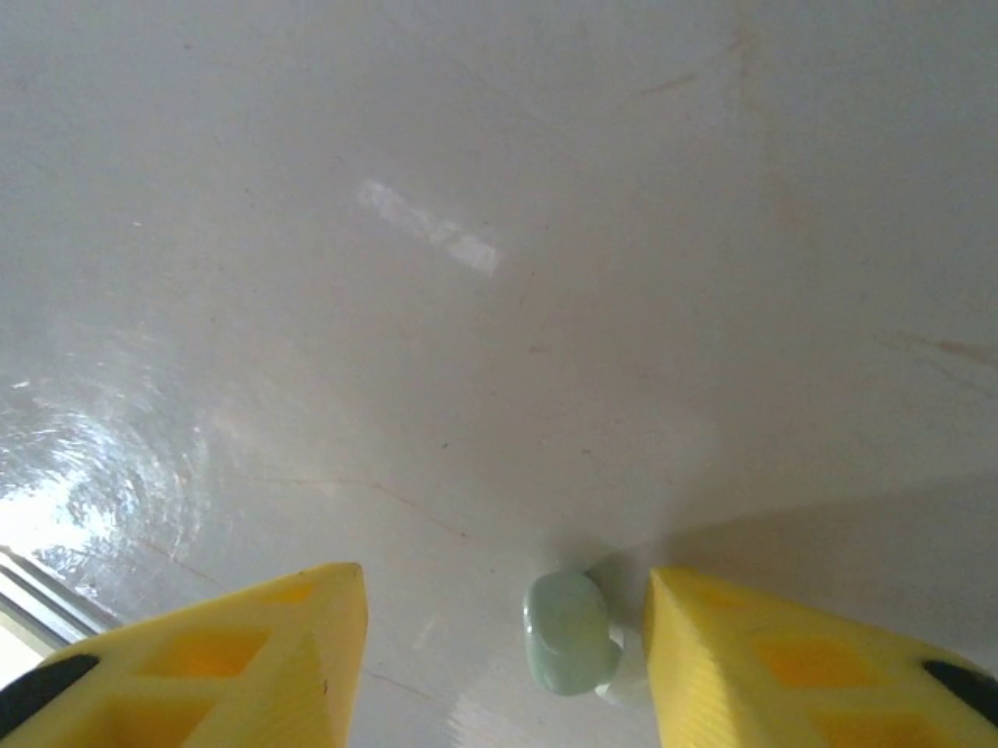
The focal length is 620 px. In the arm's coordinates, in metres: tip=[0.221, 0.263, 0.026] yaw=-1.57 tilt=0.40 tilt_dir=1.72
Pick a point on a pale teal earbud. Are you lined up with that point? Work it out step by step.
Pale teal earbud: at (573, 655)
Going straight down, the gripper lands at: (533, 537)
Gap right in the picture ≈ 0.011 m
Gap up in the picture ≈ -0.012 m
Picture right, in the arm's axes = (cos(yaw), sin(yaw)) = (cos(-1.57), sin(-1.57)) = (0.001, -1.000)
Picture up, in the arm's axes = (-sin(yaw), cos(yaw)) = (1.000, 0.001)
Move = gap right · picture right + gap up · picture up = 0.011 · (0.001, -1.000) + (-0.012) · (1.000, 0.001) = (-0.012, -0.011) m
Target = tip + move = (0.221, 0.263) + (-0.012, -0.011) = (0.209, 0.252) m
Distance to move = √((-0.012)² + (-0.011)²) = 0.016 m
Lined up (within 0.02 m)? 0.016 < 0.02, so yes
